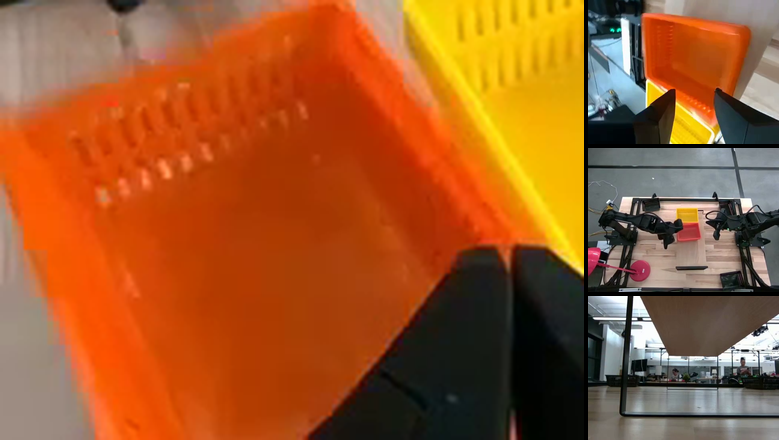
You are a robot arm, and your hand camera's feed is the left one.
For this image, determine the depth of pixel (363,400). 7.0 cm.
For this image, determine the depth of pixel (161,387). 32.3 cm.
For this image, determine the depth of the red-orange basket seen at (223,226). 36.2 cm.
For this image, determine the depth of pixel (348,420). 6.8 cm.
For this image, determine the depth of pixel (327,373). 32.3 cm.
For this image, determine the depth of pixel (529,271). 9.6 cm.
